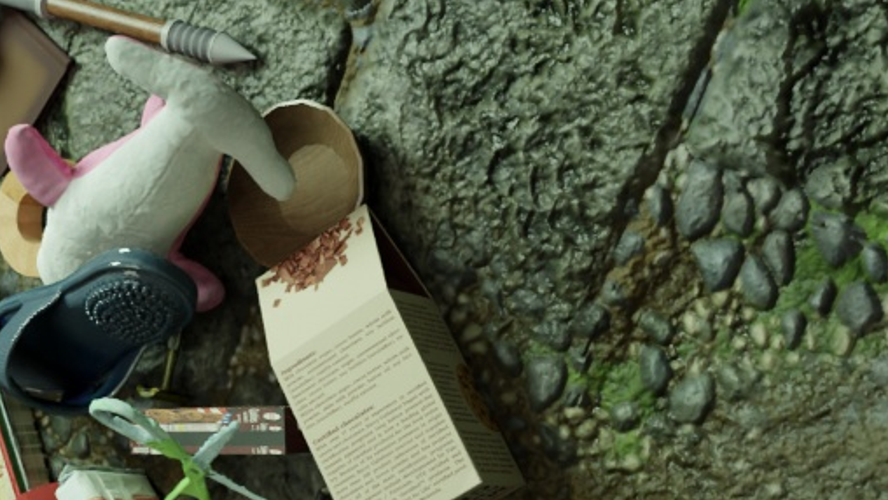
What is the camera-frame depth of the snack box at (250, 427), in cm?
113.7
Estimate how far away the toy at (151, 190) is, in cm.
112.5
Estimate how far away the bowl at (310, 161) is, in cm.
109.7
